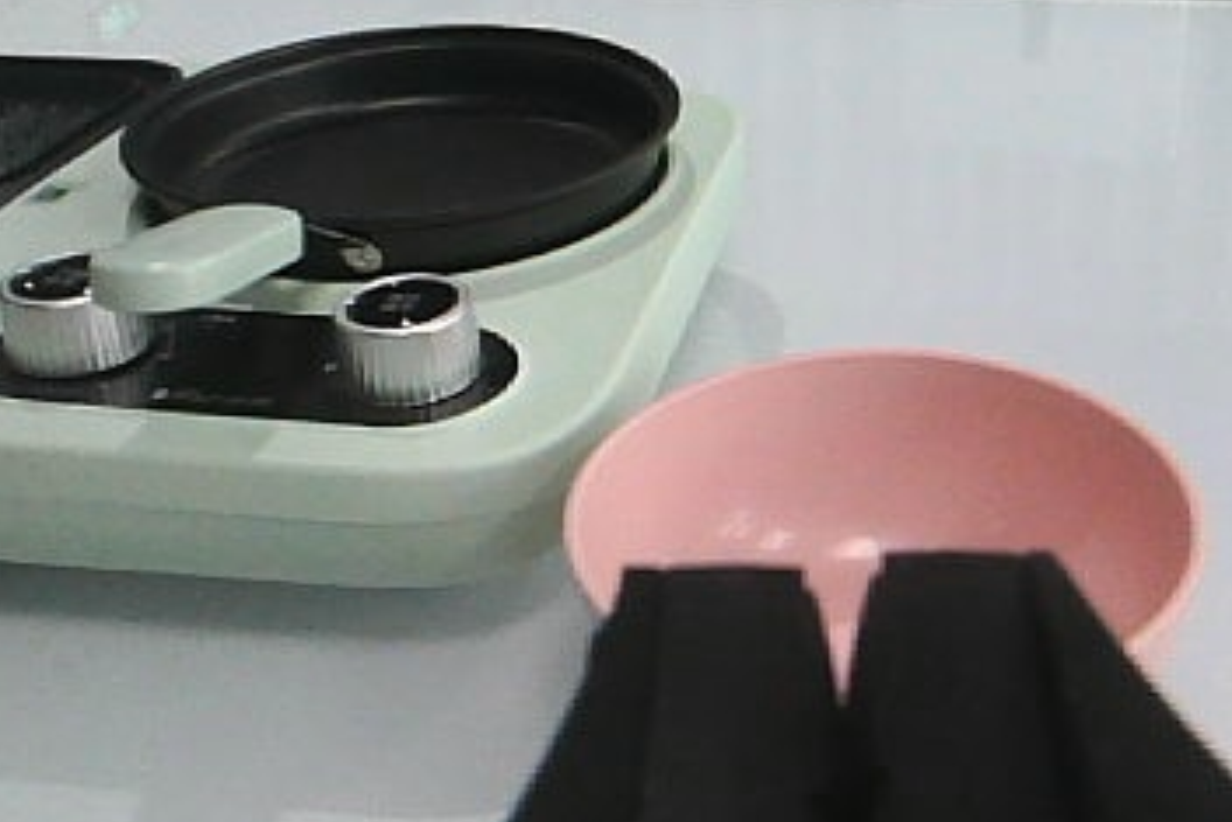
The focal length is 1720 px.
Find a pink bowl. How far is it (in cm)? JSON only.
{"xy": [817, 463], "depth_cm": 41.3}
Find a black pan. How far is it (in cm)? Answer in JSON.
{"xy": [442, 148], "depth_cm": 55.7}
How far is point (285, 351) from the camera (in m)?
0.421
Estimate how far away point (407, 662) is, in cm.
40.9
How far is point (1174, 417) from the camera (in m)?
0.507
